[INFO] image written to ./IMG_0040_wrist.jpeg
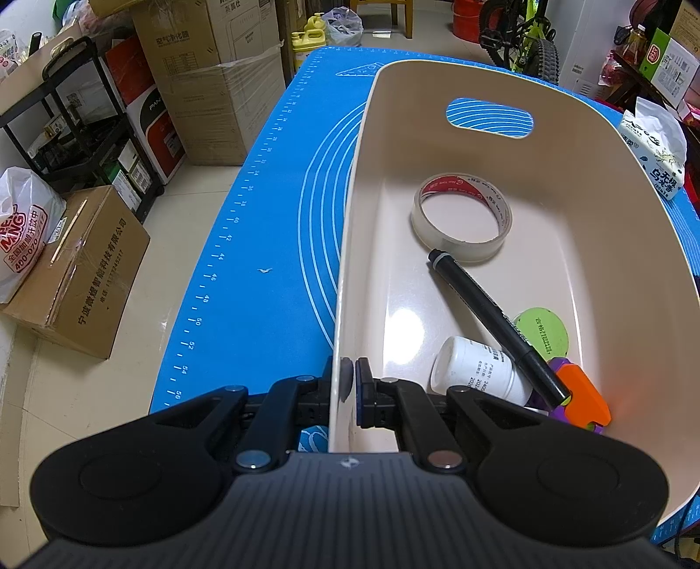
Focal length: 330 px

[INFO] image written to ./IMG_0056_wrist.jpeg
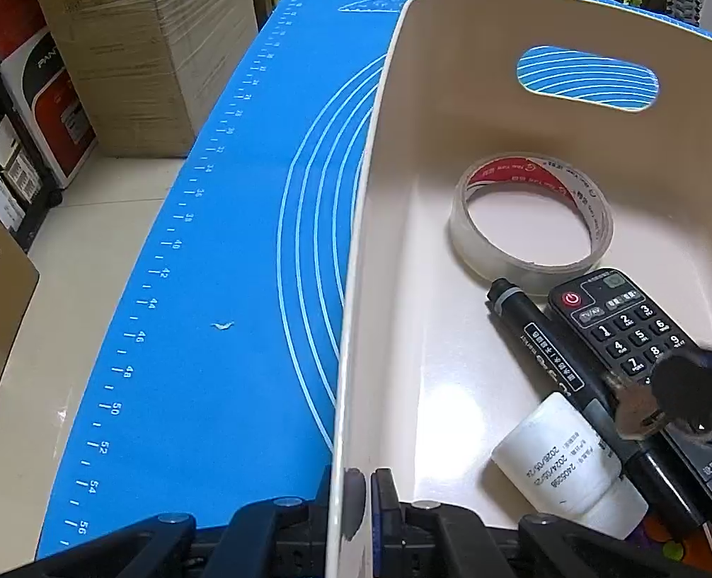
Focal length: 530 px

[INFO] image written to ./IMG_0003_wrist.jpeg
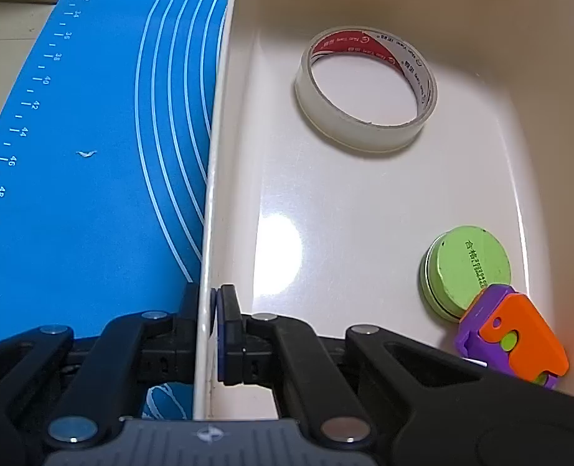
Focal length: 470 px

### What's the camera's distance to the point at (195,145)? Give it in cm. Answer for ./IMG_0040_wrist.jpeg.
88.4 centimeters

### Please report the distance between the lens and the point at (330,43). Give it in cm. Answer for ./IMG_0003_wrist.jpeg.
27.3 centimeters

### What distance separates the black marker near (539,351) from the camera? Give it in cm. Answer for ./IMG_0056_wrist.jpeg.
21.9 centimeters

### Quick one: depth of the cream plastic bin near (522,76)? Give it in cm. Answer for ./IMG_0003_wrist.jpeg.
27.3 centimeters

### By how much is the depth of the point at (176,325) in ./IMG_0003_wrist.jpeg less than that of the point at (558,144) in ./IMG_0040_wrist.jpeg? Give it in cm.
11.8 centimeters

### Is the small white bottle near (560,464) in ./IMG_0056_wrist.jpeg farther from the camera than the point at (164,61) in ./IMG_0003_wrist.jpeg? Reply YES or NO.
NO

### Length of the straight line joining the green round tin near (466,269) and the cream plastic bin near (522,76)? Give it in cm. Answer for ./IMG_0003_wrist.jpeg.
14.8 centimeters

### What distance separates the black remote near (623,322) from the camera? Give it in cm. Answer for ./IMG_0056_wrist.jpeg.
21.7 centimeters

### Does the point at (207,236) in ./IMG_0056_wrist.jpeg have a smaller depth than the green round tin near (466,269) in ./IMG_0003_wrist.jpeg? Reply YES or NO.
NO

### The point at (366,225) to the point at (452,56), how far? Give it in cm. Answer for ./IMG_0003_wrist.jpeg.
14.8 centimeters

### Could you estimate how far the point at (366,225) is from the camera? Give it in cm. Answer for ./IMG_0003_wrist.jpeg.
24.3 centimeters

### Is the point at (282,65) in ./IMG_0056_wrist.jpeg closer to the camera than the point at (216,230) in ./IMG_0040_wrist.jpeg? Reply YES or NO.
NO

